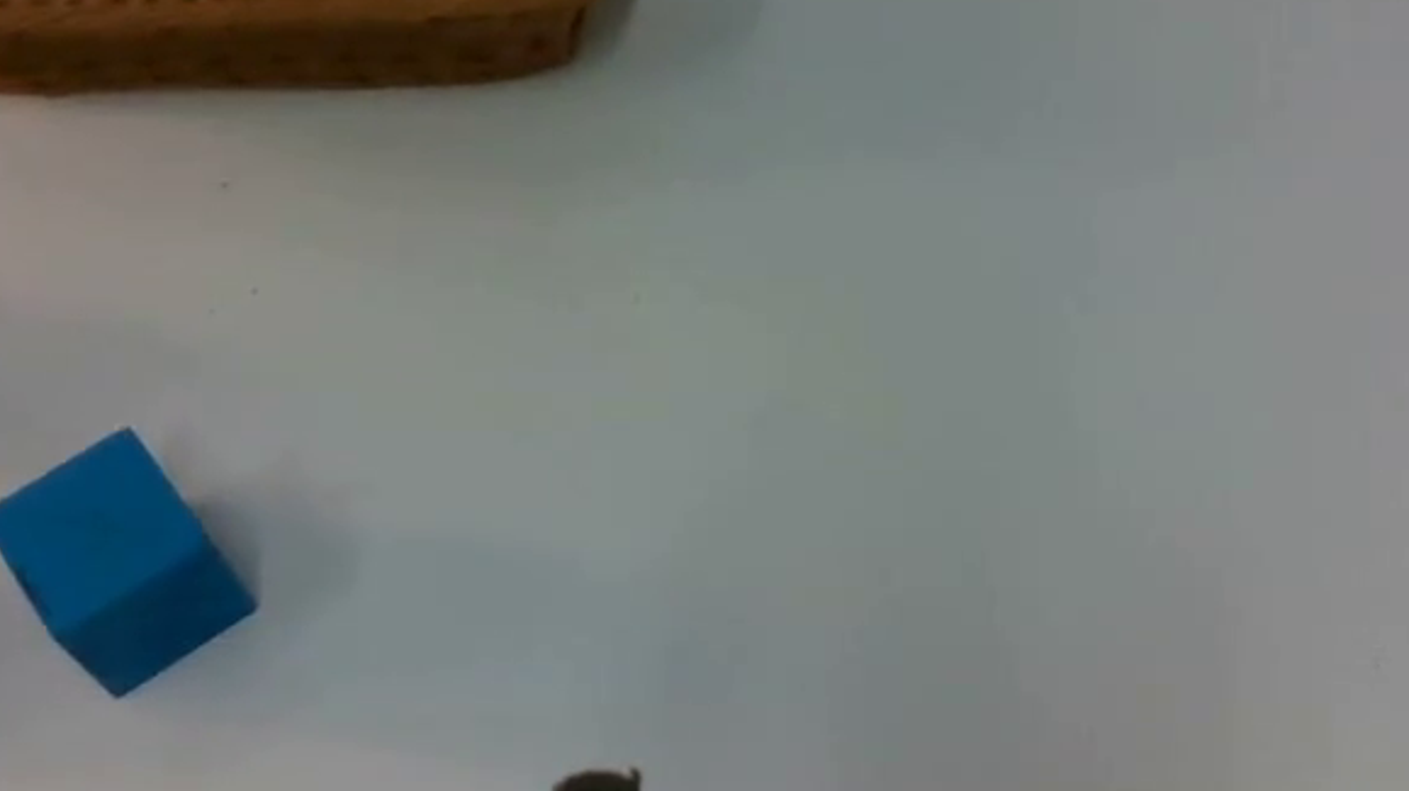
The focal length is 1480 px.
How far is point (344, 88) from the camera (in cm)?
57.1
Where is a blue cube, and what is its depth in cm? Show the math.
Pixel: (118, 558)
Edges: (56, 468), (180, 658)
Span in pixels = √((180 − 56)² + (658 − 468)²) = 227 px
Real span ≈ 6.7 cm
Depth = focal length × real span / span in pixels = 1480 × 6.7 / 227 = 43.7 cm
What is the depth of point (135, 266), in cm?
53.4
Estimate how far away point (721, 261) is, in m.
0.529
